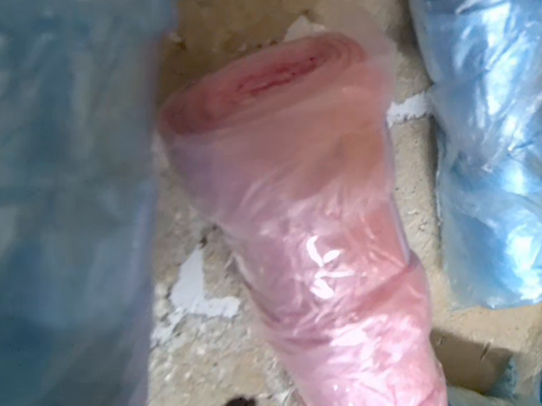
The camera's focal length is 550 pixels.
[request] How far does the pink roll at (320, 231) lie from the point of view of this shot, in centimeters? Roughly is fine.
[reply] 11 centimeters
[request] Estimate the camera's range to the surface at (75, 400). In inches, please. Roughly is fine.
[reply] 3 inches
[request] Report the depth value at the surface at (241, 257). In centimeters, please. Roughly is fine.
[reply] 11 centimeters
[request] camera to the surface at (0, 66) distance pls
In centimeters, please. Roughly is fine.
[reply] 7 centimeters
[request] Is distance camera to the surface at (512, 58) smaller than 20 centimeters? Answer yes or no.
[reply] Yes
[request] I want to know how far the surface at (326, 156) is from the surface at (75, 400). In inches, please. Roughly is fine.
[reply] 2 inches
